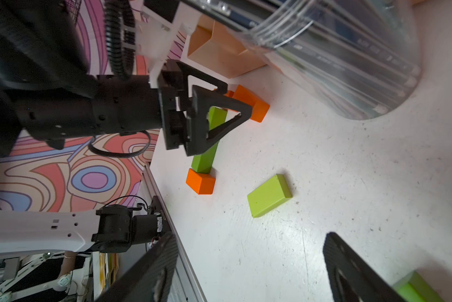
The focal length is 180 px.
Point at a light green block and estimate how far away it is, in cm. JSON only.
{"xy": [272, 193], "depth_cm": 22.7}
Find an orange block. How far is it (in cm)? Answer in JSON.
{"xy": [200, 182], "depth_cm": 33.2}
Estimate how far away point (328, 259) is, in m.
0.091
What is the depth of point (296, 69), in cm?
11.3
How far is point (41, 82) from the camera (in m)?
0.135
